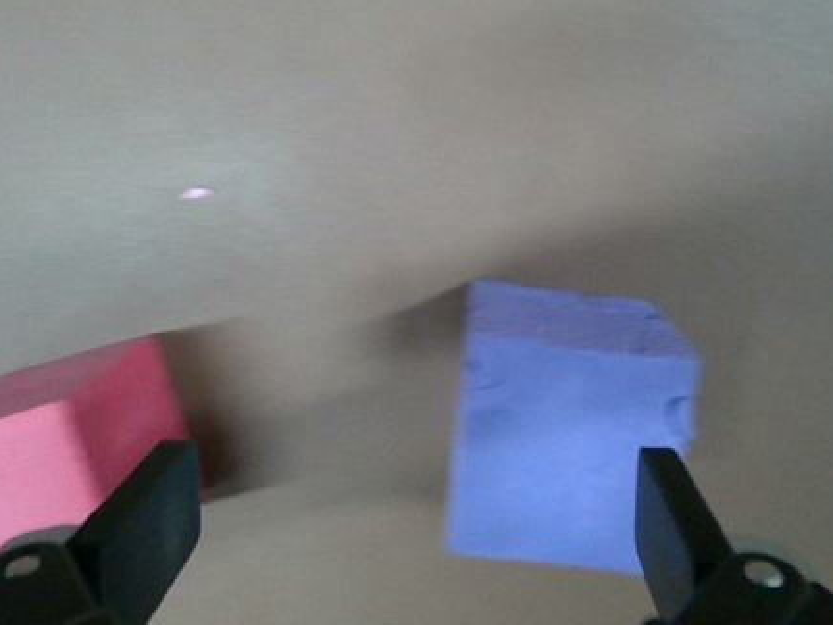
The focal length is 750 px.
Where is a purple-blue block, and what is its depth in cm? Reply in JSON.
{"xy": [581, 381], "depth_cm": 19.6}
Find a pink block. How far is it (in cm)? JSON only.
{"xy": [29, 452], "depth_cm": 20.1}
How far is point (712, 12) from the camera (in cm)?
24.0
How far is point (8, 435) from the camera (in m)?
0.200
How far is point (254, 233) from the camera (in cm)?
25.1
